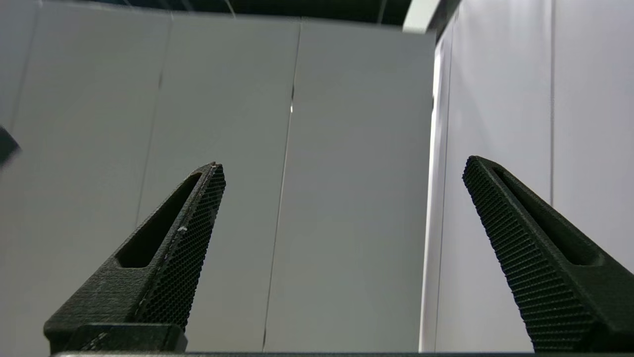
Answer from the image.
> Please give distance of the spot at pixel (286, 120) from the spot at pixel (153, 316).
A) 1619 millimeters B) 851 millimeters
B) 851 millimeters
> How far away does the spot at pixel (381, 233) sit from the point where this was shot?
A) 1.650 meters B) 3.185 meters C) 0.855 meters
C) 0.855 meters
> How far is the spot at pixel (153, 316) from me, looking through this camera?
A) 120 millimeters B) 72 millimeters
B) 72 millimeters
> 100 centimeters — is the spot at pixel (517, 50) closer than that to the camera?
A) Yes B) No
A) Yes
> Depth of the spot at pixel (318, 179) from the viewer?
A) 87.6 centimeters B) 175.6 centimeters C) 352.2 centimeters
A) 87.6 centimeters
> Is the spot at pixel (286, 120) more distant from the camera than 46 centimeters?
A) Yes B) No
A) Yes
